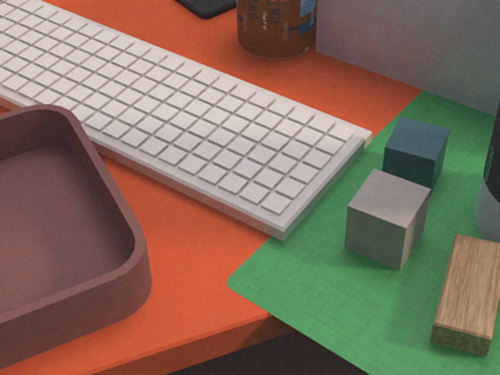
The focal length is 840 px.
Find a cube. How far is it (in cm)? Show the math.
Position in the image: (386, 219)
Endpoints: (369, 257), (401, 178)
Apparent span = √((401 - 369)² + (257 - 178)²) = 85 px
True span ≈ 5.9 cm
Distance from the camera = focal length × true span / apparent span = 840 × 5.9 / 85 = 58.3 cm
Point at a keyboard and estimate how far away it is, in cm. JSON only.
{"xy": [176, 116], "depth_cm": 68.2}
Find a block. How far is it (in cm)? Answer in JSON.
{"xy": [469, 296], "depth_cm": 53.8}
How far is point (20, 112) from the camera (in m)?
0.652
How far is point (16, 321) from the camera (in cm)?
51.1
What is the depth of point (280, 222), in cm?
59.8
